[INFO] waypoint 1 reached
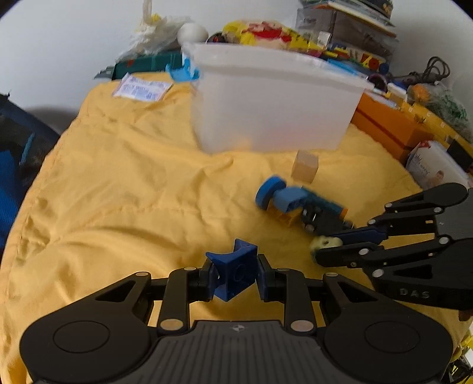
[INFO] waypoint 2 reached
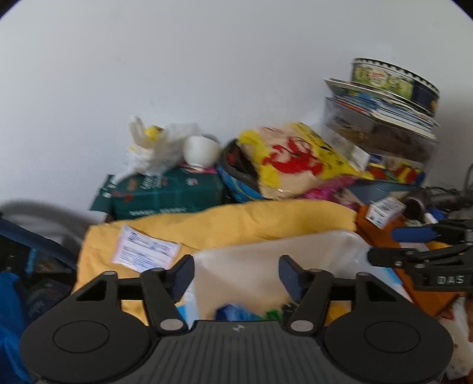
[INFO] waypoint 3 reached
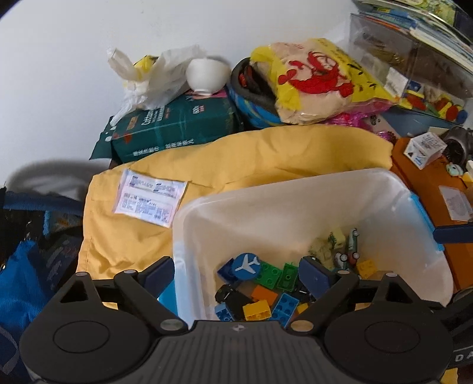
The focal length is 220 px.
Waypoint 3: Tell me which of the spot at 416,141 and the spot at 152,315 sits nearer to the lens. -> spot at 152,315
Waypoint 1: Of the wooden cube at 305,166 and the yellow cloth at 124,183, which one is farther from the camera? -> wooden cube
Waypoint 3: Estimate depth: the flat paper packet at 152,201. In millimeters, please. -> 358
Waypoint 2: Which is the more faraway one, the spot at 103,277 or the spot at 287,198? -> spot at 287,198
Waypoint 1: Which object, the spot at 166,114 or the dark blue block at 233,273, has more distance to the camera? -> spot at 166,114
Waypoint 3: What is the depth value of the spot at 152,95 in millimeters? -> 394
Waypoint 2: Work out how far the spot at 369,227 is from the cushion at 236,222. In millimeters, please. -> 313
